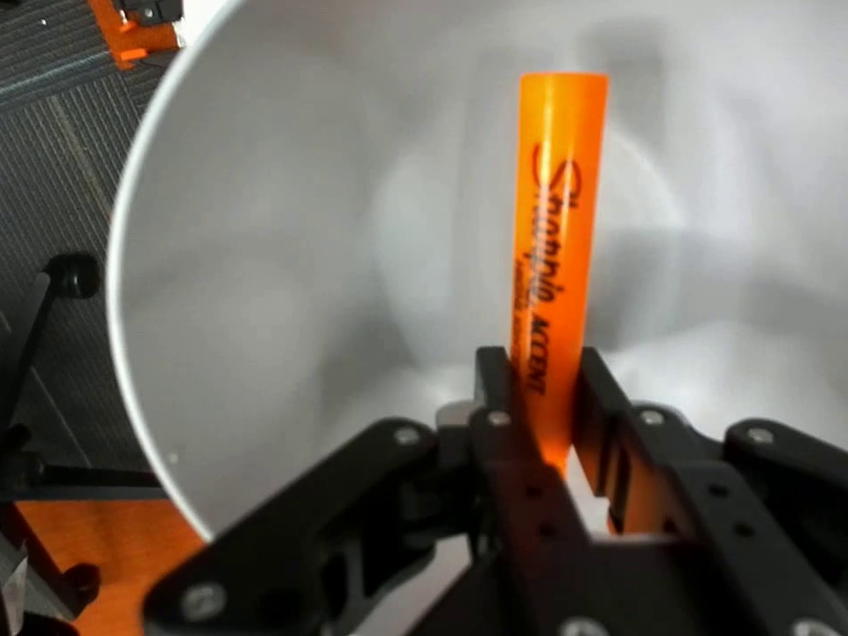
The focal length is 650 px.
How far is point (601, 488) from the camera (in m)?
0.14
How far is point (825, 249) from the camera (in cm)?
15.4
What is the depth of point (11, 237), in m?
0.94
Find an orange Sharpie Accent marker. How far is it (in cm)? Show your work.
Location: (558, 255)
Opposite edges: (514, 268), (587, 276)
Apparent size = sqrt((587 - 514)**2 + (276 - 268)**2) = 73 px
Physical size ~ 1.6 cm
Distance from the camera = focal length * physical size / apparent size = 650 * 1.6 / 73 = 14.2 cm
